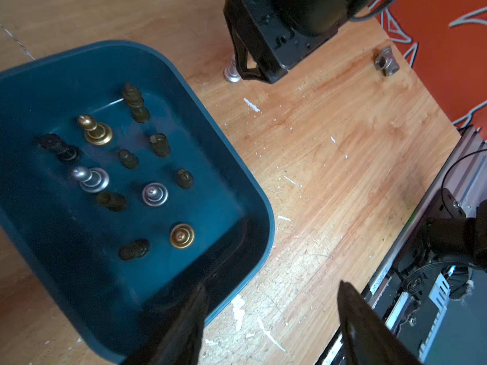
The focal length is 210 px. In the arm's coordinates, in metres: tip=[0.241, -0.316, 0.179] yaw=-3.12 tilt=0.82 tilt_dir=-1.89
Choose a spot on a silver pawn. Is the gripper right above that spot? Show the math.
Silver pawn: pixel (92, 178)
Where the gripper would land: (225, 262)
Error right in the image: about -0.133 m
Error up in the image: about 0.078 m
Image right, in the arm's axes = (cos(yaw), sin(yaw)) = (cos(-3.12), sin(-3.12)) = (-1.000, -0.022)
Image up, in the arm's axes = (-sin(yaw), cos(yaw)) = (0.022, -1.000)
Move = error right * image right + error up * image up = -0.133 * (-1.000, -0.022) + 0.078 * (0.022, -1.000) = (0.135, -0.075) m
Goal = tip + move = (0.241, -0.316) + (0.135, -0.075) = (0.376, -0.391) m
Length of the move = sqrt(0.135^2 + (-0.075)^2) = 0.154 m
Lined up (within 0.02 m)? 0.154 >= 0.02, so no
